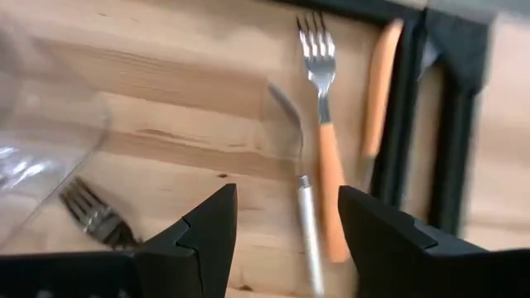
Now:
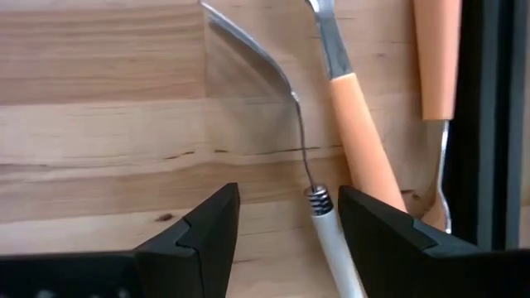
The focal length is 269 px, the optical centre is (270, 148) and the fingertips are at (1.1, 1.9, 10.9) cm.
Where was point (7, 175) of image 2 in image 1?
[152, 135]
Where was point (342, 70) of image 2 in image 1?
[327, 121]
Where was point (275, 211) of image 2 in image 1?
[279, 185]
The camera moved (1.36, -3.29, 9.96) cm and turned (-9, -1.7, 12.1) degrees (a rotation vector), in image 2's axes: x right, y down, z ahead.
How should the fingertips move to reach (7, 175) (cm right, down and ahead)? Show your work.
In image 1: (152, 135)
Lens distortion: small
Corrected for the turn = (152, 135) rotated by (9, 1.7, -12.1) degrees = (155, 117)
Disparity in x = 155 - 7 = 148 px
Pixels from centre = 155 - 270 = -115 px
Depth = (focal length * move right - pixels from centre * move ahead) / disparity = (269 * 1.36 - (-115) * 9.96) / 148 = (365.84 - (-1145.4)) / 148 = 1511.24 / 148 = 10.2 cm
Right of the camera = (x - centre x) * depth / focal length = (7 - 270) * 10.2 / 269 = -10.0 cm
Down from the camera = (y - centre y) * depth / focal length = (175 - 148) * 10.2 / 269 = 1.0 cm
From the fingertips = (right, down, depth) - fingertips = (-10.0, 1.0, 10.2) - (1.1, 1.9, 10.9) = (-11.1, -0.9, -0.7) cm
Would the fingertips close on that exact spot? no
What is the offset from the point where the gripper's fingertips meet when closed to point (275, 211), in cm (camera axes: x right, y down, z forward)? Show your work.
In image 1: (279, 185)
Lens distortion: small
Corrected for the turn = (279, 185) rotated by (9, 1.7, -12.1) degrees = (290, 139)
Disparity in y = 139 - 211 = -72 px
Pixels from centre = 139 - 148 = -9 px
Depth = (focal length * move down - pixels from centre * move ahead) / disparity = (269 * (-3.29) - (-9) * 9.96) / (-72) = (-885.01 - (-89.64)) / (-72) = -795.37 / (-72) = 11.0 cm
Right of the camera = (x - centre x) * depth / focal length = (275 - 270) * 11.0 / 269 = 0.2 cm
Down from the camera = (y - centre y) * depth / focal length = (211 - 148) * 11.0 / 269 = 2.6 cm
From the fingertips = (right, down, depth) - fingertips = (0.2, 2.6, 11.0) - (1.1, 1.9, 10.9) = (-0.9, 0.7, 0.1) cm
Would the fingertips close on that exact spot? yes
